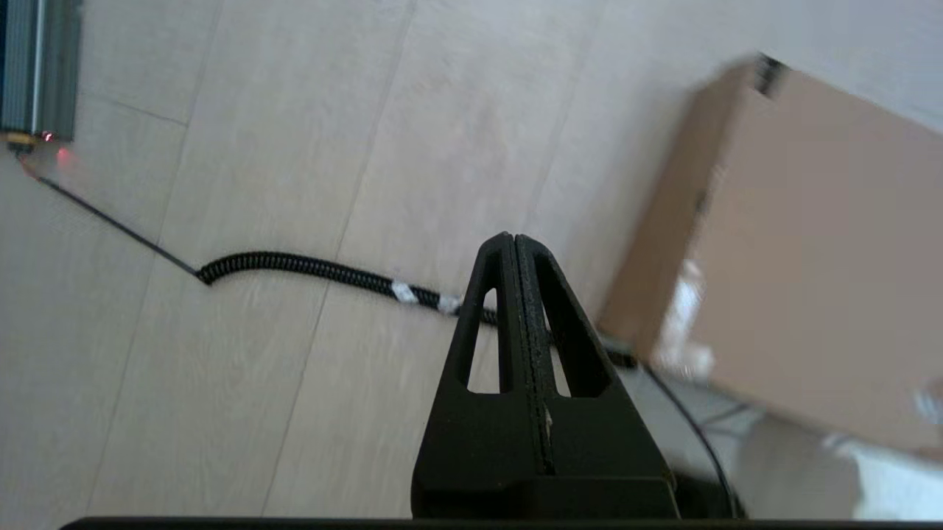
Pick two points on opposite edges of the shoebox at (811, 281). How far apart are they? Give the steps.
True size: about 29.8 cm
Opposite edges: (760, 403), (884, 110)
Apparent size = sqrt((884 - 760)^2 + (403 - 110)^2) = 318 px
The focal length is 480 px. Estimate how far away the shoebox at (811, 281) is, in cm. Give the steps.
Depth = focal length * true size / apparent size = 480 * 29.8 / 318 = 45.0 cm
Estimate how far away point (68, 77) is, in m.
0.537
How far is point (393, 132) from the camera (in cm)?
55.3
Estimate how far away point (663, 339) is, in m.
0.437
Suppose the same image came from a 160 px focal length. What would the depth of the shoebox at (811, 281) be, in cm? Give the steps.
Depth = focal length * true size / apparent size = 160 * 29.8 / 318 = 15.0 cm
